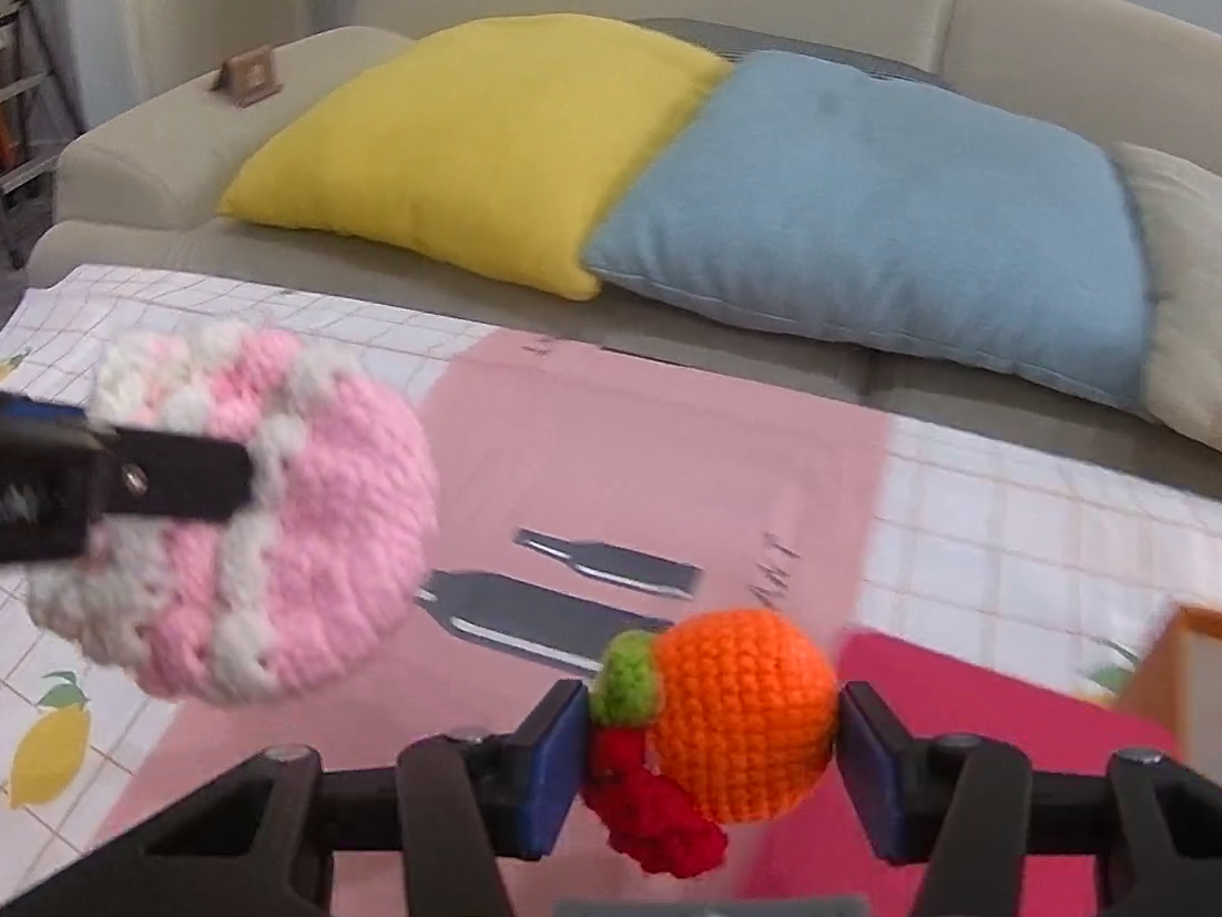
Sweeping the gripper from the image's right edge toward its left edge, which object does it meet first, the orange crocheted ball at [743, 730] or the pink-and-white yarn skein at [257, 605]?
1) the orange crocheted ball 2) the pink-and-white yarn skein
1
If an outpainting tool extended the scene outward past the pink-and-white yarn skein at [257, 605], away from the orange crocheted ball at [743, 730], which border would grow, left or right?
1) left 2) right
1
